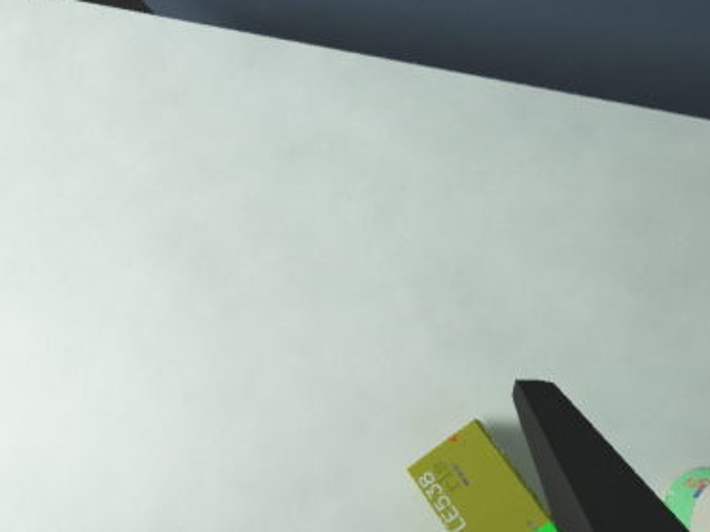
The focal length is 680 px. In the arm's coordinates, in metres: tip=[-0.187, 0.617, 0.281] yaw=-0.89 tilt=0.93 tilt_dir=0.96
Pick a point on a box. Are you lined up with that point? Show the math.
Box: pixel (485, 504)
Going straight down, the gripper lands at: (443, 430)
Error right in the image ~ 0.021 m
Error up in the image ~ -0.035 m
Image right, in the arm's axes = (cos(yaw), sin(yaw)) = (cos(-0.89), sin(-0.89)) = (0.629, -0.777)
Image up, in the arm's axes = (-sin(yaw), cos(yaw)) = (0.777, 0.629)
Move = error right * image right + error up * image up = 0.021 * (0.629, -0.777) + (-0.035) * (0.777, 0.629) = (-0.014, -0.038) m
Goal = tip + move = (-0.187, 0.617) + (-0.014, -0.038) = (-0.201, 0.579) m
Length of the move = sqrt((-0.014)**2 + (-0.038)**2) = 0.040 m
Lined up (within 0.02 m)? 0.040 >= 0.02, so no
